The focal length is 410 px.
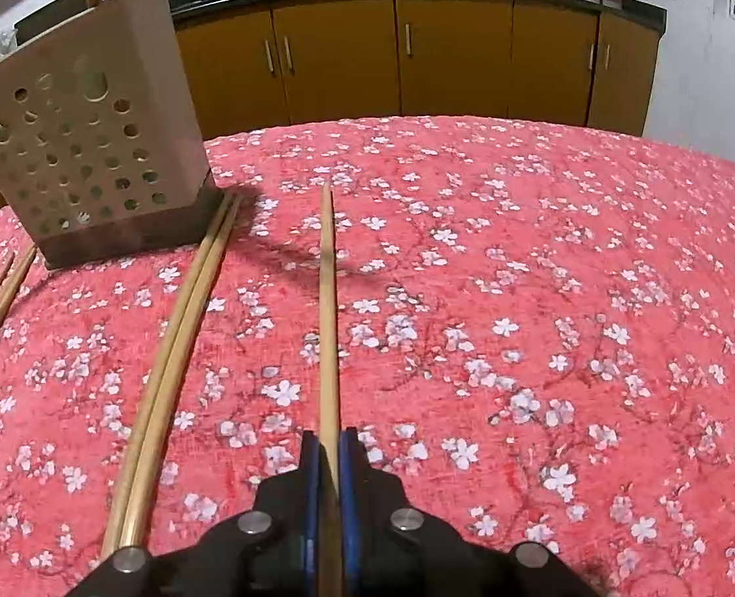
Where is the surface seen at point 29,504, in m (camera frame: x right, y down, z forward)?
(-0.133, 0.078, 0.101)

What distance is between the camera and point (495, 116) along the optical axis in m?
1.346

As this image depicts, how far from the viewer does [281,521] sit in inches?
2.94

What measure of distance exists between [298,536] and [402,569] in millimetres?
22

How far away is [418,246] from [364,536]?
5.93 inches

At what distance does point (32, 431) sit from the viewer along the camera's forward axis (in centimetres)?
12.5

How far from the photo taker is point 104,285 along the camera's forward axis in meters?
0.191

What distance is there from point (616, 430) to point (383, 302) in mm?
109

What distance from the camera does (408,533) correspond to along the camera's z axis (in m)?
0.071

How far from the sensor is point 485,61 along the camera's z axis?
1190 millimetres

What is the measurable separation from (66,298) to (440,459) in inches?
8.51

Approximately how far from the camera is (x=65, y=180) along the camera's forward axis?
0.564 ft

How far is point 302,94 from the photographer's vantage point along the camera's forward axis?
1.190 meters

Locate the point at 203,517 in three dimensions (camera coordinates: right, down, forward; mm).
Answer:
(-52, 69, 107)

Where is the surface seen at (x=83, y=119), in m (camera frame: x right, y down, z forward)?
(-0.135, -0.094, 0.148)

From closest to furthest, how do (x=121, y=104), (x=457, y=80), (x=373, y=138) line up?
(x=121, y=104) → (x=373, y=138) → (x=457, y=80)

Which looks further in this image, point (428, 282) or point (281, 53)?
point (281, 53)

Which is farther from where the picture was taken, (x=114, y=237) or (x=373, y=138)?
(x=373, y=138)

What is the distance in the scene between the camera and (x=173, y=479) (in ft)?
0.379

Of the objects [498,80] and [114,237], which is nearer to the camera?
[114,237]

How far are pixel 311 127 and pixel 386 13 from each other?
3.444 feet

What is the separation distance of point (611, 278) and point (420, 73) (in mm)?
1265

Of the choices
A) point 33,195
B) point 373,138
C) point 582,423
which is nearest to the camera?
point 582,423
